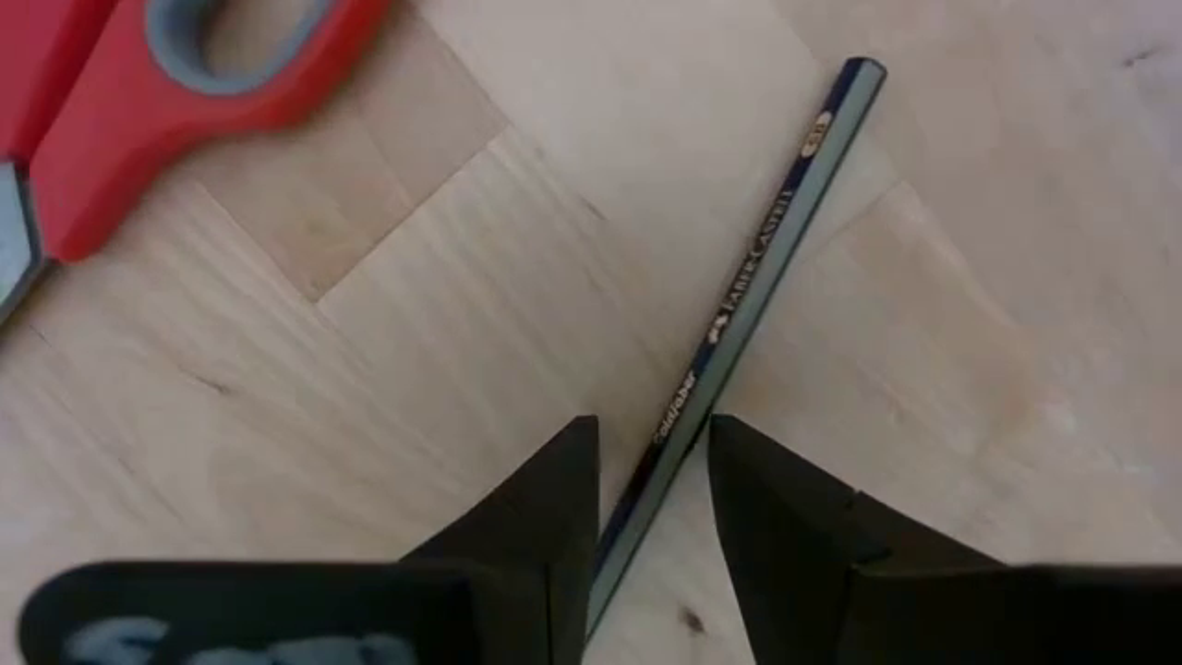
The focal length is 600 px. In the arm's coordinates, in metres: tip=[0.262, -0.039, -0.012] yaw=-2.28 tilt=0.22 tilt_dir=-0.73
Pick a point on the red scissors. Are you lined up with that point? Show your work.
Red scissors: at (117, 100)
Going straight down, the gripper lands at: (650, 438)
Gap right in the picture ≈ -0.084 m
Gap up in the picture ≈ 0.056 m
Picture right, in the arm's axes = (cos(yaw), sin(yaw)) = (cos(-2.28), sin(-2.28)) = (-0.651, -0.759)
Picture up, in the arm's axes = (-sin(yaw), cos(yaw)) = (0.759, -0.651)
Move = gap right × picture right + gap up × picture up = -0.084 × (-0.651, -0.759) + 0.056 × (0.759, -0.651) = (0.097, 0.027) m
New position = tip + move = (0.262, -0.039) + (0.097, 0.027) = (0.359, -0.012) m
Length of the move = √(0.097² + 0.027²) = 0.101 m
Lined up (within 0.02 m)? 0.101 ≥ 0.02, so no
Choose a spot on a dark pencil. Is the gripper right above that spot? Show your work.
Dark pencil: at (863, 74)
Going straight down, the gripper lands at: (650, 438)
Gap right in the picture ≈ 0.035 m
Gap up in the picture ≈ 0.063 m
Picture right, in the arm's axes = (cos(yaw), sin(yaw)) = (cos(-2.28), sin(-2.28)) = (-0.651, -0.759)
Picture up, in the arm's axes = (-sin(yaw), cos(yaw)) = (0.759, -0.651)
Move = gap right × picture right + gap up × picture up = 0.035 × (-0.651, -0.759) + 0.063 × (0.759, -0.651) = (0.025, -0.068) m
New position = tip + move = (0.262, -0.039) + (0.025, -0.068) = (0.287, -0.107) m
Length of the move = √(0.025² + (-0.068)²) = 0.072 m
Lined up (within 0.02 m)? 0.072 ≥ 0.02, so no
